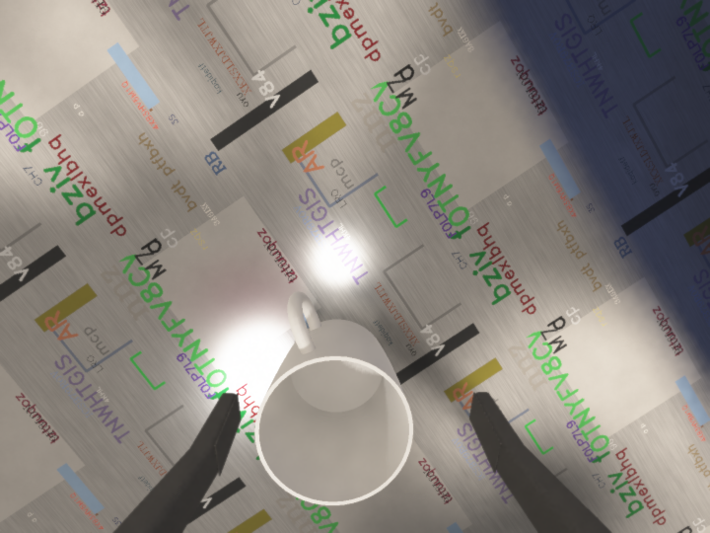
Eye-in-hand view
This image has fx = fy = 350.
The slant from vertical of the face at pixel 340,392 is 90°.
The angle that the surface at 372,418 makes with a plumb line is 4°.
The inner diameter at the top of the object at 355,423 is 92 mm.
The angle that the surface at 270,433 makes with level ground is 89°.
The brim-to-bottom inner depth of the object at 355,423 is 100 mm.
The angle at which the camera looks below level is 83°.
